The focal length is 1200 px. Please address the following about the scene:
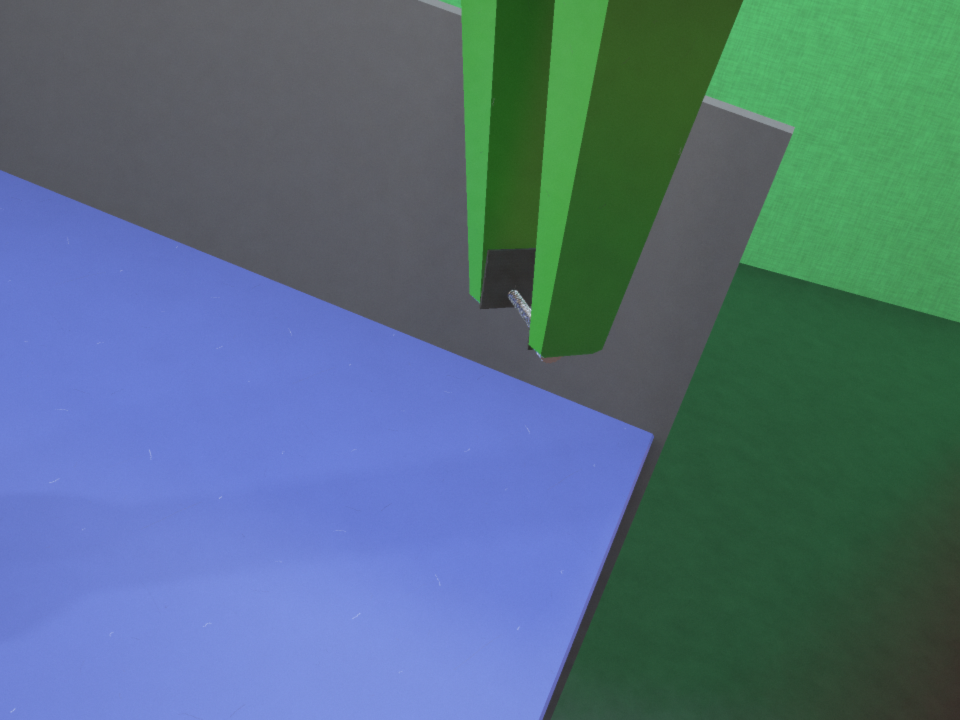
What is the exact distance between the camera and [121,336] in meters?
0.906

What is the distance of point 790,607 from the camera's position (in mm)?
2343

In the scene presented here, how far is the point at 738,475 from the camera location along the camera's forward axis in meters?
2.712

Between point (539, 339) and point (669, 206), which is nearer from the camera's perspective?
point (539, 339)

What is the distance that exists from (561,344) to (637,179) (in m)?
0.043

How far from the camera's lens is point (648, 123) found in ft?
0.814

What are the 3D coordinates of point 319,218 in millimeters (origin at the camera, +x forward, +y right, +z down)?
(1002, -134, -118)

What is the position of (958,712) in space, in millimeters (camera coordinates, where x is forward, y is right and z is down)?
(2205, 879, 648)

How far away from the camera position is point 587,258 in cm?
26.3

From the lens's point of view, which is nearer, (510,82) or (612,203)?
(612,203)

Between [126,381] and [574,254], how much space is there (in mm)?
659

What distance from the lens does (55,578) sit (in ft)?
2.229

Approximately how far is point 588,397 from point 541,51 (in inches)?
28.62

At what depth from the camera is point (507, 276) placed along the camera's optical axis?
299 mm

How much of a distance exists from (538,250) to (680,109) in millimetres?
44

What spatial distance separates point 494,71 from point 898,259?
375.3cm

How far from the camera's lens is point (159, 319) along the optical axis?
0.940 meters

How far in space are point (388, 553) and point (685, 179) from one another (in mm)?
355

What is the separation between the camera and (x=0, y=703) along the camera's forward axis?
0.599 meters

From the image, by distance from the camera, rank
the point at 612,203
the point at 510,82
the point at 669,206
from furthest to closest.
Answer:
1. the point at 669,206
2. the point at 510,82
3. the point at 612,203

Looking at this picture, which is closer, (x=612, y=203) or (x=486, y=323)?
(x=612, y=203)

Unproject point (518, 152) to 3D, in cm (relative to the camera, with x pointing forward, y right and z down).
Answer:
(28.6, 0.9, -4.9)

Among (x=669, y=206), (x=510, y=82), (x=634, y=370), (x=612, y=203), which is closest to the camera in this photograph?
(x=612, y=203)
